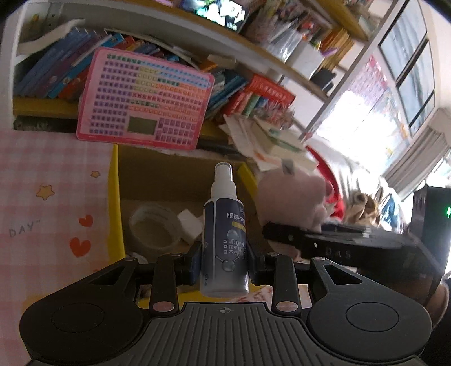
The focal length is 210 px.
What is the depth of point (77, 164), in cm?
33.8
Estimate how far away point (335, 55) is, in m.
0.55
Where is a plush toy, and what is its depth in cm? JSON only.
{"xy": [292, 196], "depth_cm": 18.9}
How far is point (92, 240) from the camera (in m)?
0.26
